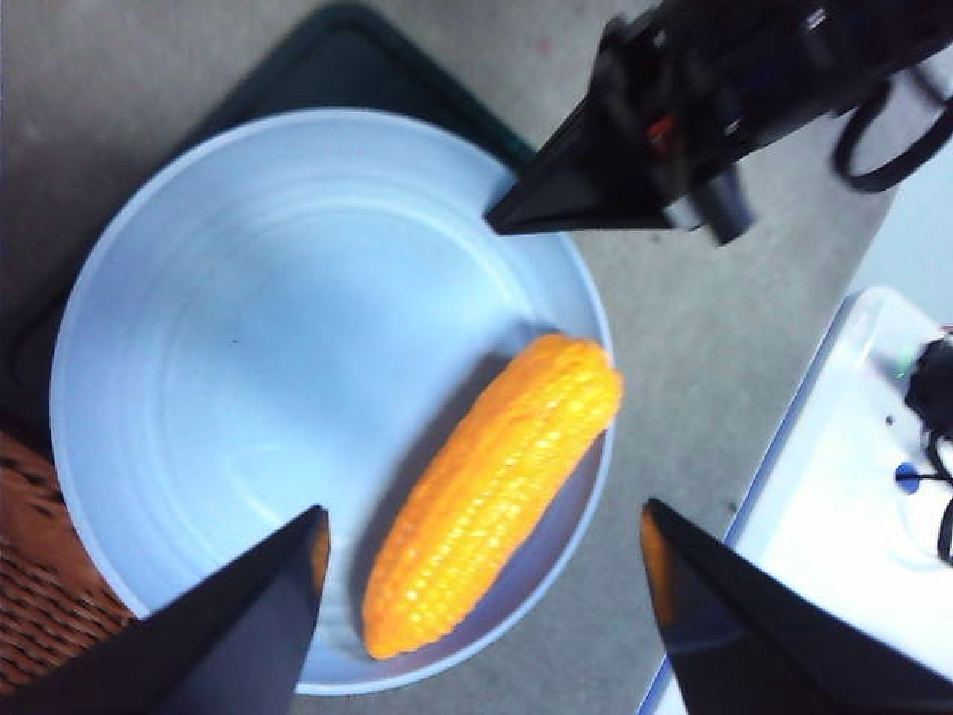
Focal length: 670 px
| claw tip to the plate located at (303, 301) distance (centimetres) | 19.7 |
